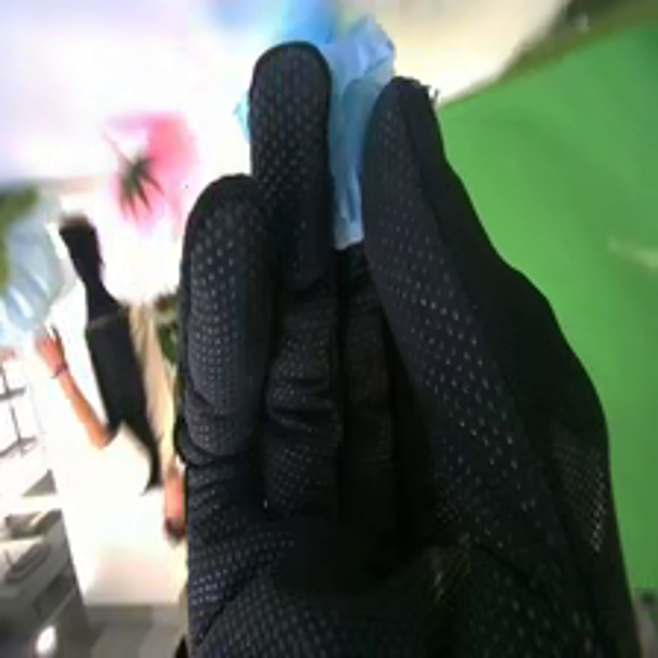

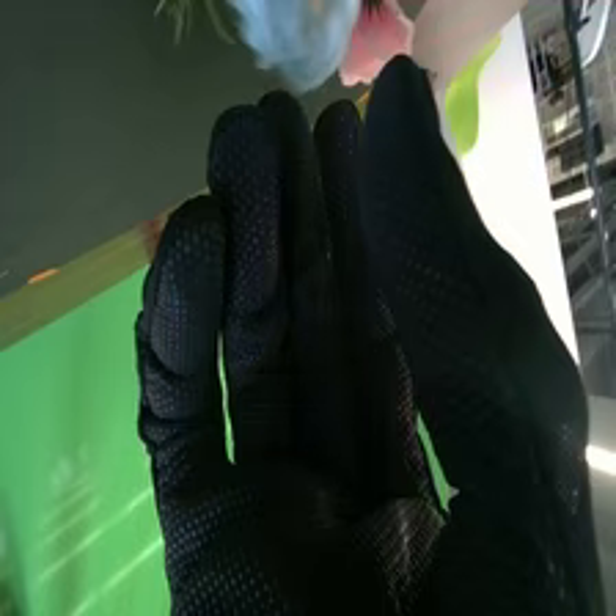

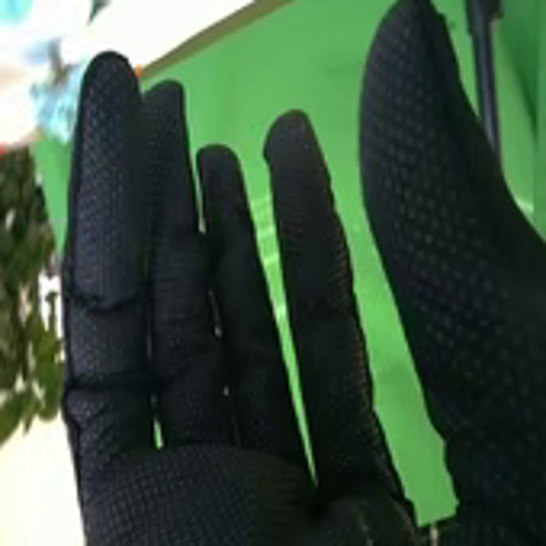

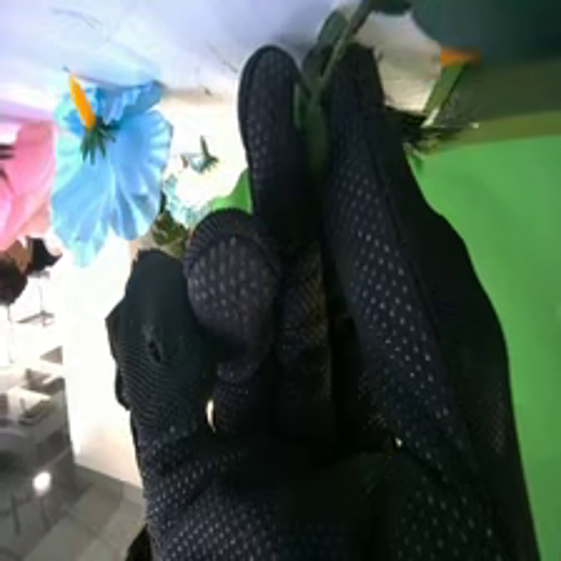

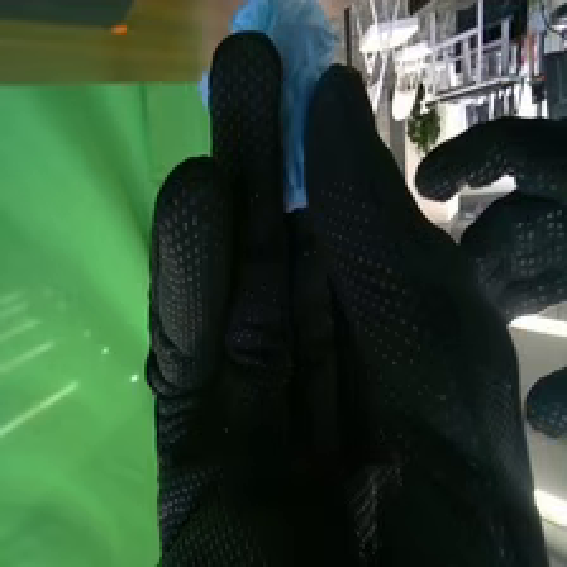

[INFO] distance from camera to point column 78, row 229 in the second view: 8.9 in
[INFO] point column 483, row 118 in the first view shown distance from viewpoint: 40.7 in
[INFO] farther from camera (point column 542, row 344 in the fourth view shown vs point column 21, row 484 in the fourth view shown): point column 21, row 484 in the fourth view shown
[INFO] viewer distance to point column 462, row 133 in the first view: 41.6 in
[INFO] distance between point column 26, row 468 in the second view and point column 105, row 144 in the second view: 47.5 in
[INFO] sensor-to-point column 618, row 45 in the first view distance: 35.8 in
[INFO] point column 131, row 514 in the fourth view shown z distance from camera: 117.4 in
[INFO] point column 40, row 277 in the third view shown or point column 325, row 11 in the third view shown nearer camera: point column 325, row 11 in the third view shown
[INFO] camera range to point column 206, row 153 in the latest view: 53.3 in
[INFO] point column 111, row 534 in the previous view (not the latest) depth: 112.1 in
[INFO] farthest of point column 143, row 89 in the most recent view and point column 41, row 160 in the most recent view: point column 143, row 89 in the most recent view
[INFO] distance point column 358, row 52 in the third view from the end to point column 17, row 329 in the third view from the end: 106.7 in
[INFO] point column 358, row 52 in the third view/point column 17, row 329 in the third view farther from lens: point column 17, row 329 in the third view
